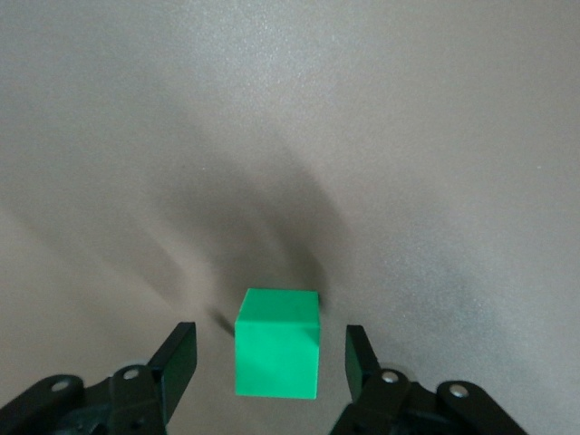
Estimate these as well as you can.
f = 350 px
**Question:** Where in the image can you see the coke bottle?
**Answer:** can't see any coke bottle

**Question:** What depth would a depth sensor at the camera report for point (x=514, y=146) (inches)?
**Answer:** 5.9 inches

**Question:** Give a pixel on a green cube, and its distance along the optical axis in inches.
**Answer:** (x=276, y=343), 5.2 inches

